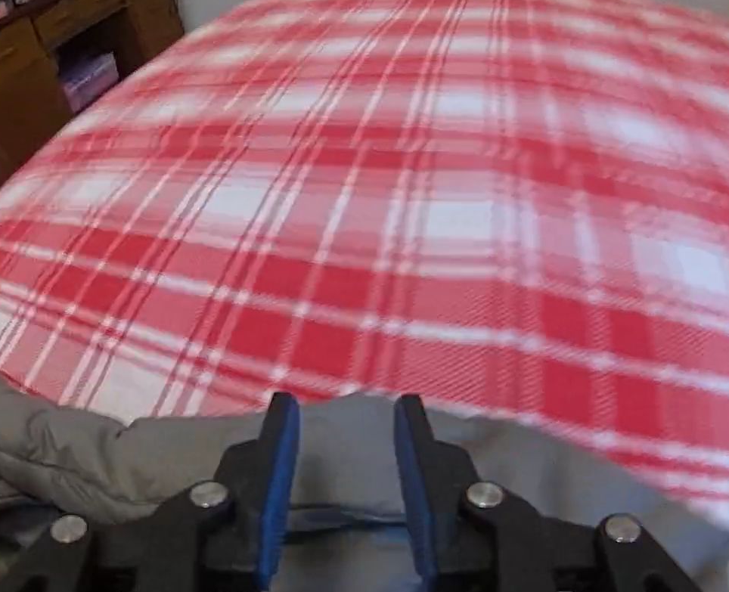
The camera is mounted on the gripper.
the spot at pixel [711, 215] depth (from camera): 267 mm
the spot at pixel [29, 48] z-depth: 1081 mm
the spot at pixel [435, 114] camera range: 386 mm
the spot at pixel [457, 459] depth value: 97 mm
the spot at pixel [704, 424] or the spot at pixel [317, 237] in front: The spot at pixel [704, 424]
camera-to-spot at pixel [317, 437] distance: 173 mm
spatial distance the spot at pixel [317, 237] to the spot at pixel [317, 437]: 157 mm
